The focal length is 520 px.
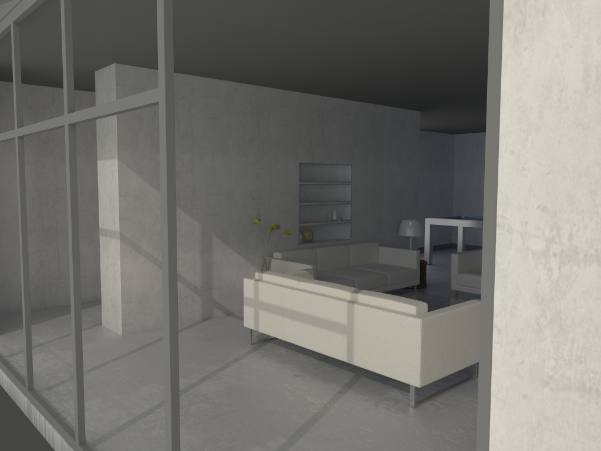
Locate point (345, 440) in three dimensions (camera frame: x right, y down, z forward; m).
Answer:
(0.25, 1.20, 2.90)

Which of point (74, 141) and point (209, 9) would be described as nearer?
point (74, 141)

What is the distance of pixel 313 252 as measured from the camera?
6.13 m

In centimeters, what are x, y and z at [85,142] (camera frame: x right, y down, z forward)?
(-254, -98, 614)

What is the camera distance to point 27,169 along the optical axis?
18.9 ft

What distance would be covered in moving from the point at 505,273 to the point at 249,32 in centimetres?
324

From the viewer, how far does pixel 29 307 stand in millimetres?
3420

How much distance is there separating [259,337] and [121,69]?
2.76 m

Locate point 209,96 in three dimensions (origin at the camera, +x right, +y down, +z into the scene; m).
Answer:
(-0.94, -1.32, 5.35)

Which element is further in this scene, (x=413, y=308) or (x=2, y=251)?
(x=2, y=251)

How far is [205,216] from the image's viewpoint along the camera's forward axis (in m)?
5.40

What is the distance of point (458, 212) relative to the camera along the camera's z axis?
1140 centimetres

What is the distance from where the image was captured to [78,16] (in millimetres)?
3362

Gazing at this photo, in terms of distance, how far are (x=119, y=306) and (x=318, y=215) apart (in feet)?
9.34

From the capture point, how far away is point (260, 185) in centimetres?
586

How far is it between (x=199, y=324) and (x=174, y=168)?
365cm

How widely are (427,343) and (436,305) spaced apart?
2.11m

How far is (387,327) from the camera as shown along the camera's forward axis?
342 cm

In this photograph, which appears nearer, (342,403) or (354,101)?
(342,403)

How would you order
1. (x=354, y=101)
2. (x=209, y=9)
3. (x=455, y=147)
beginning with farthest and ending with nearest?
(x=455, y=147) → (x=354, y=101) → (x=209, y=9)

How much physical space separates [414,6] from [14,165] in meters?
4.59

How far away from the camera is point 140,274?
4.96 meters

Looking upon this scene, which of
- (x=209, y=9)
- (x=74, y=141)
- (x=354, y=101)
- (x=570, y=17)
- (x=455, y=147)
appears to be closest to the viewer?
(x=570, y=17)
